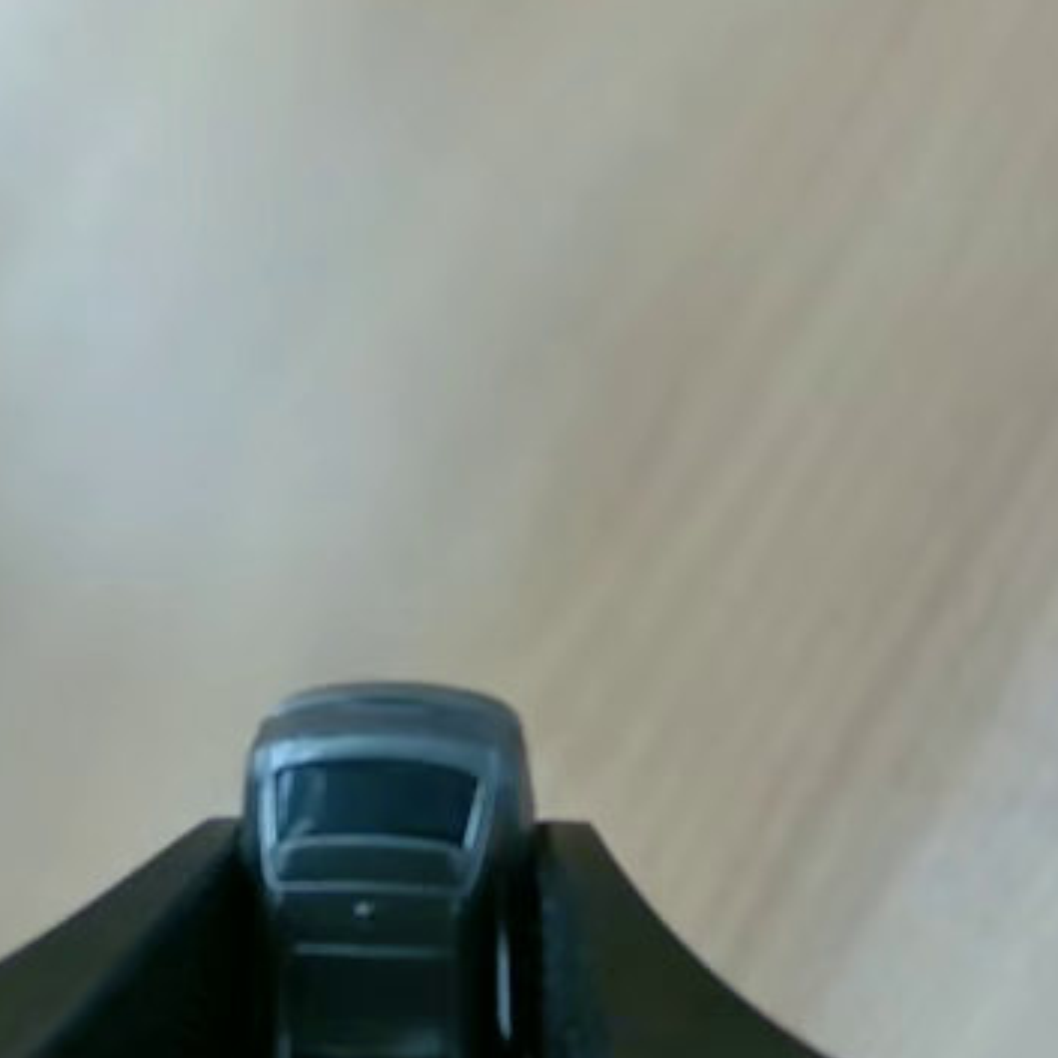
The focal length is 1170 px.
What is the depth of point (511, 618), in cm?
22.9
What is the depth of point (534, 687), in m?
0.228
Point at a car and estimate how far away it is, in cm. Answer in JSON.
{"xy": [388, 789], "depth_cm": 10.4}
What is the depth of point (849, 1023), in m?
0.218
